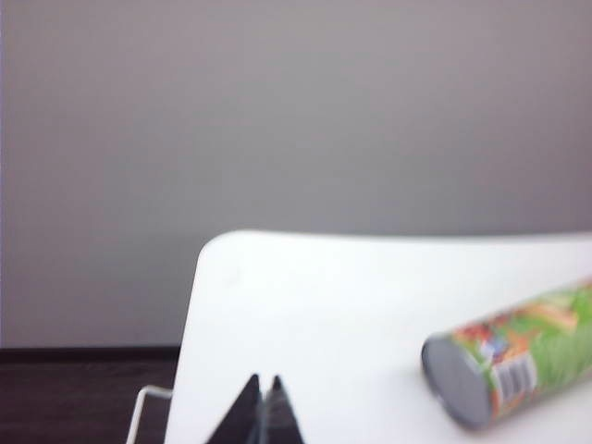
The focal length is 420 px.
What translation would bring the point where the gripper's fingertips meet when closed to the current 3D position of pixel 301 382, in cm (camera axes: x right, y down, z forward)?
(0.7, 8.8, 23.8)

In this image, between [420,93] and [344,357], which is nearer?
[344,357]

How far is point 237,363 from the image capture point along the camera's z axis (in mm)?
346

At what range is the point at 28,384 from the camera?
42.40 inches

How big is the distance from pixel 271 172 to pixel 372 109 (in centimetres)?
22.4

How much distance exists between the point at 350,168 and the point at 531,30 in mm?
376

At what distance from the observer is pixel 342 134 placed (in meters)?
0.783

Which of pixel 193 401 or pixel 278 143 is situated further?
pixel 278 143

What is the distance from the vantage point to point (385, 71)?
2.362 feet

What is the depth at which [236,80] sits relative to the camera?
71.4 centimetres

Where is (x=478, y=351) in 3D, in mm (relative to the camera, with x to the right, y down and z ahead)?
(115, 84, 278)

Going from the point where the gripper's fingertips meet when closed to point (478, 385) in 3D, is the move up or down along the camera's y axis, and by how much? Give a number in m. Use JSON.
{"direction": "down", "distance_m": 0.067}

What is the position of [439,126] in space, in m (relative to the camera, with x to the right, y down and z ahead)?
(0.253, -0.181, 0.785)

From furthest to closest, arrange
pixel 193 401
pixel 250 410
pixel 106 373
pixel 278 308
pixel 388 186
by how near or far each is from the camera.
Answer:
1. pixel 106 373
2. pixel 388 186
3. pixel 278 308
4. pixel 193 401
5. pixel 250 410

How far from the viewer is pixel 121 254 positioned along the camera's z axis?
92.4 centimetres

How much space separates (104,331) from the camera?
107.2 cm

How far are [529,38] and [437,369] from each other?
2.068 feet

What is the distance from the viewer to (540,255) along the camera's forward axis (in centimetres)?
47.5

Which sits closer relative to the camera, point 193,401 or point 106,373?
point 193,401

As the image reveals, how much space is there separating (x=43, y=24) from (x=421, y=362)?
2.353 feet

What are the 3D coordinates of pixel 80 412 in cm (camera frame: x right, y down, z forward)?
(-54.4, 46.0, 102.4)

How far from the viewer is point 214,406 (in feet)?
1.031

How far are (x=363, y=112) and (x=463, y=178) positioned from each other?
0.261 m

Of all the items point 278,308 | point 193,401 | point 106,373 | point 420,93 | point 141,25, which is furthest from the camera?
point 106,373

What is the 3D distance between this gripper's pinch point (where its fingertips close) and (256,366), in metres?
0.263

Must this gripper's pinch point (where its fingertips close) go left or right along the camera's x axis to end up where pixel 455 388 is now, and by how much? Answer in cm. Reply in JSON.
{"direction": "right", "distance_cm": 11.7}

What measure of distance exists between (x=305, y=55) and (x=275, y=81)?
0.219 feet
